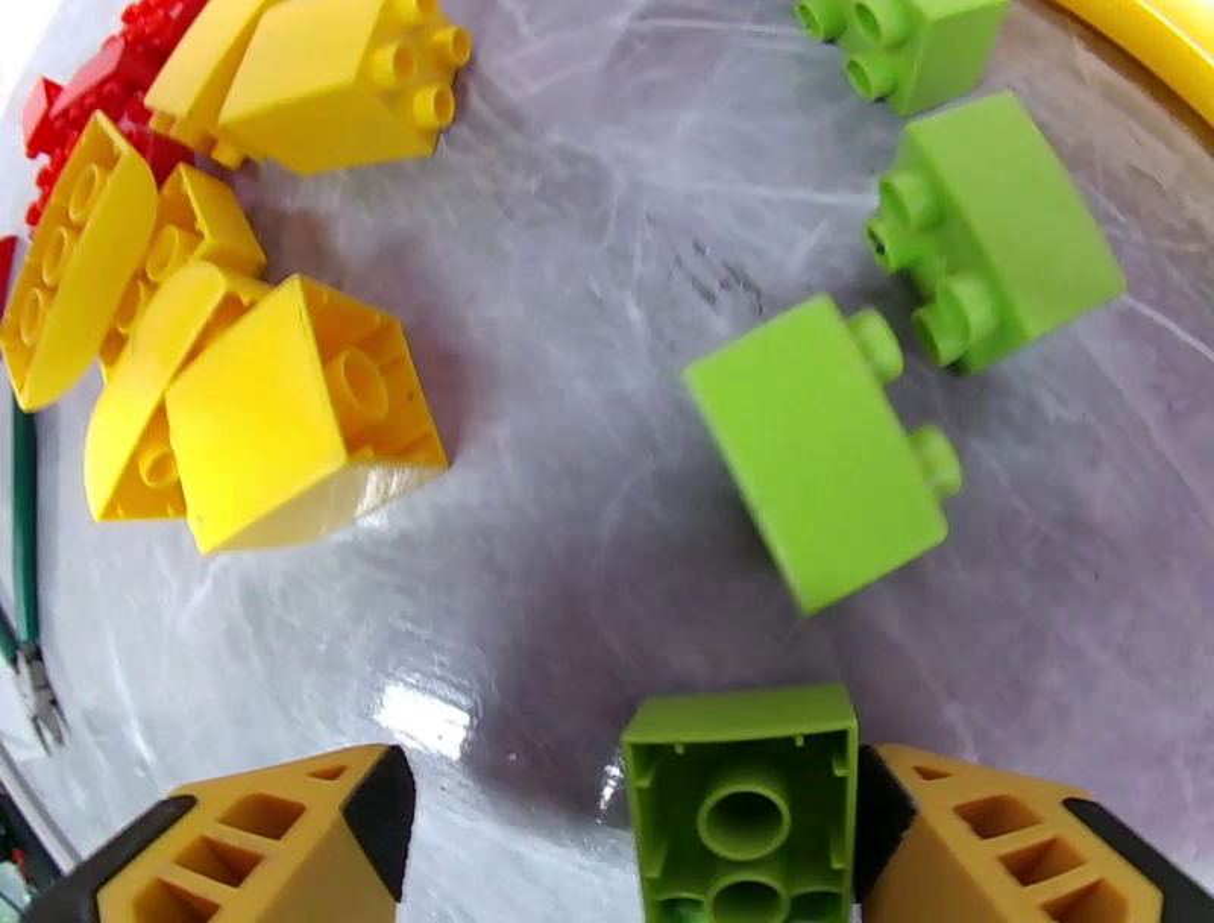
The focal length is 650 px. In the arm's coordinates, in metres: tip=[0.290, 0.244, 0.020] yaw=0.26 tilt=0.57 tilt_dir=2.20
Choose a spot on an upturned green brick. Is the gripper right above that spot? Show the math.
Upturned green brick: pixel (744, 805)
Spot straight below the gripper: (636, 785)
Error right in the image ≈ 0.016 m
Error up in the image ≈ 0.000 m
Image right, in the arm's axes = (cos(yaw), sin(yaw)) = (cos(0.26), sin(0.26)) = (0.966, 0.257)
Image up, in the arm's axes = (-sin(yaw), cos(yaw)) = (-0.257, 0.966)
Move = error right × image right + error up × image up = 0.016 × (0.966, 0.257) + 0.000 × (-0.257, 0.966) = (0.015, 0.004) m
Goal = tip + move = (0.290, 0.244) + (0.015, 0.004) = (0.305, 0.248) m
Length of the move = √(0.015² + 0.004²) = 0.016 m
Lined up (within 0.02 m)? 0.016 < 0.02, so yes
